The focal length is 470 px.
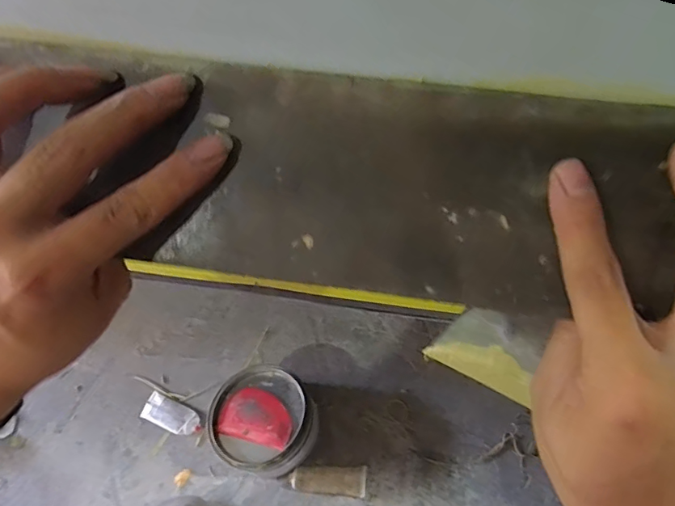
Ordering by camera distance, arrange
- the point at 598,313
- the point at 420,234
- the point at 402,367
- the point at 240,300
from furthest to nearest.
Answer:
the point at 240,300 → the point at 402,367 → the point at 420,234 → the point at 598,313

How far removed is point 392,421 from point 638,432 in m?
0.652

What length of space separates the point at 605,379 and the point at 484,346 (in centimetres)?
8.5

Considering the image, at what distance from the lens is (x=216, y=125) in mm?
204

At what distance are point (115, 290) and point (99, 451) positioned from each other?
712 mm

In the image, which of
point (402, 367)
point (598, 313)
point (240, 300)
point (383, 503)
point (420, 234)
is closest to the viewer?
point (598, 313)

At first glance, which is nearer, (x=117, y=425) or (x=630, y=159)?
(x=630, y=159)

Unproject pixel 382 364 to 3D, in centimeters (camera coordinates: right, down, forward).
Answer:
(8.1, 19.5, 81.4)

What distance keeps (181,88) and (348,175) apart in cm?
7.7

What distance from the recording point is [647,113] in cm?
17.6

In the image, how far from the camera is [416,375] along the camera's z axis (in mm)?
790

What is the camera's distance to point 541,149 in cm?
18.2

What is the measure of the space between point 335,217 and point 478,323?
0.328 ft

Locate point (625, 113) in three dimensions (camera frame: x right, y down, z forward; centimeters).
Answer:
(11.5, -5.6, 17.7)

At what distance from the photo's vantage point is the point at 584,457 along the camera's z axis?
0.171m

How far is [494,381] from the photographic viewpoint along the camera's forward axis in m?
0.248

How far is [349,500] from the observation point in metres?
0.719

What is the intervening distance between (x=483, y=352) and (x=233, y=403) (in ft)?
1.863

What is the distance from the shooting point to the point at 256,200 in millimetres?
204

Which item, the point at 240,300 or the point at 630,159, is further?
the point at 240,300

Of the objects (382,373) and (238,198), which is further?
(382,373)

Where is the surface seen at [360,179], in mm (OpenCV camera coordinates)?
(10, -31, 195)

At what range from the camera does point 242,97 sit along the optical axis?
202mm
